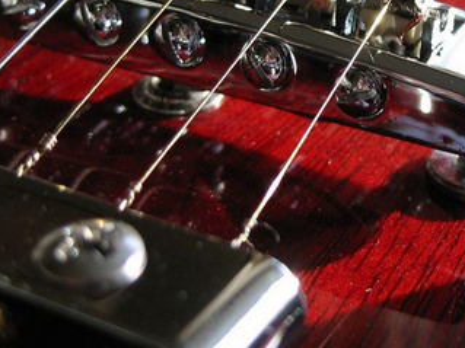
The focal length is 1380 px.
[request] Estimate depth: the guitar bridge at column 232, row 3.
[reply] 17.2 centimeters
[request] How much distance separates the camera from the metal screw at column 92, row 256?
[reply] 13.2 centimeters
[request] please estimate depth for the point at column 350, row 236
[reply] 16.4 centimeters
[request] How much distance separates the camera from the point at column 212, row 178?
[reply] 17.2 centimeters
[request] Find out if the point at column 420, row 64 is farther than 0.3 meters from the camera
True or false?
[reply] false
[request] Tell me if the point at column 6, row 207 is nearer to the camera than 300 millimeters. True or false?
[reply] true
